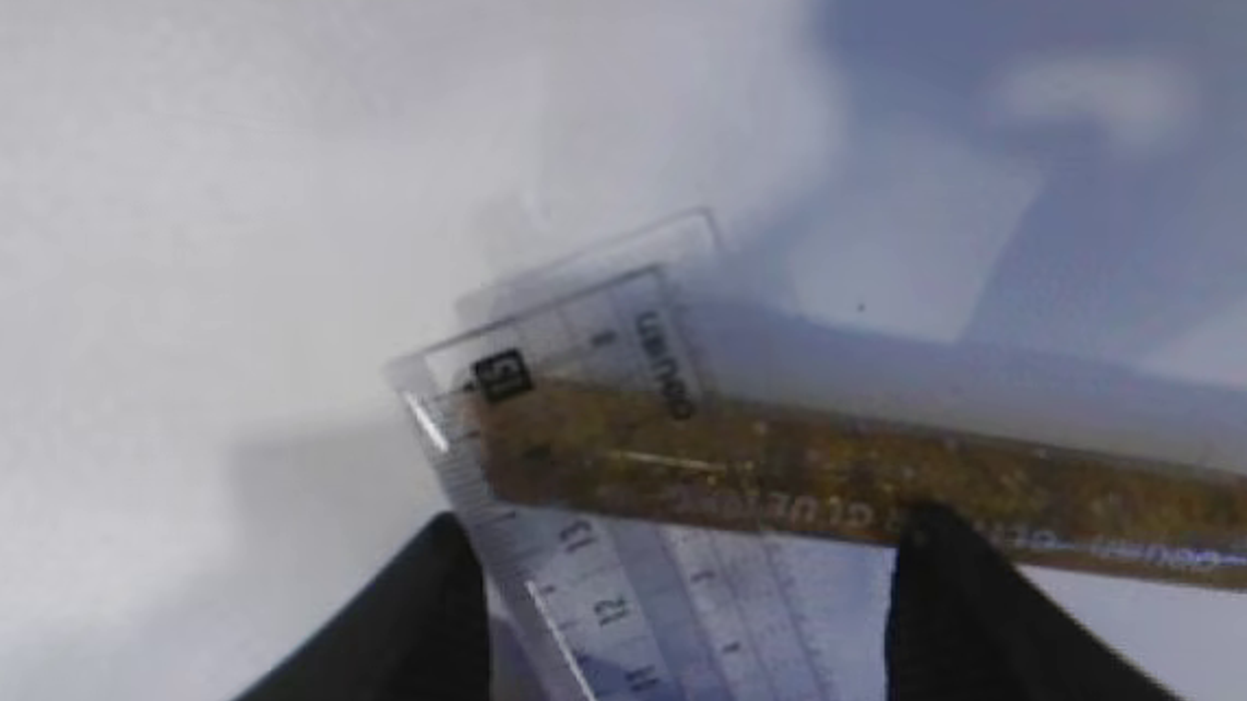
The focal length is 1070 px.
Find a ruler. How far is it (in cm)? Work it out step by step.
Position in the image: (662, 634)
Edges: (533, 664), (784, 562)
Span in pixels = √((784 - 533)² + (664 - 562)²) = 271 px
Real span ≈ 3.3 cm
Depth = focal length × real span / span in pixels = 1070 × 3.3 / 271 = 13.0 cm
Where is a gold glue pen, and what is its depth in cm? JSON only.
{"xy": [717, 464], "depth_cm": 12.0}
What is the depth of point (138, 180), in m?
0.114
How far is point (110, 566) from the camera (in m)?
0.127
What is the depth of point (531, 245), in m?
0.120
